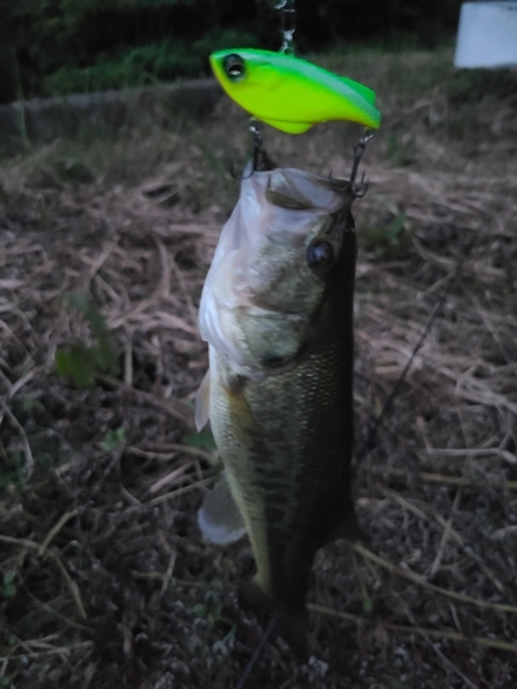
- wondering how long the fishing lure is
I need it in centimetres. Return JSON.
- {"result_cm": 6.6}
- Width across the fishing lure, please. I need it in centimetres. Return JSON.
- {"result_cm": 2.8}
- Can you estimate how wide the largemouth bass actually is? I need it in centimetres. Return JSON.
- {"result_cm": 6.7}
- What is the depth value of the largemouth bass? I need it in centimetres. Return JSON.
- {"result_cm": 42.3}
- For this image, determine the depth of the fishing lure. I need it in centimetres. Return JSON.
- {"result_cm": 35.1}
